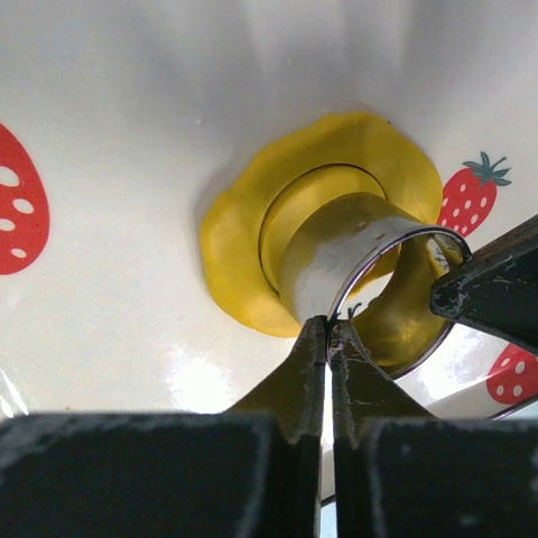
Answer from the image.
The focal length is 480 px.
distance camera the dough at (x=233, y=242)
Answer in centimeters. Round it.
about 16 cm
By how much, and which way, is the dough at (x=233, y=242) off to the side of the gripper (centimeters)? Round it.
left 3 cm
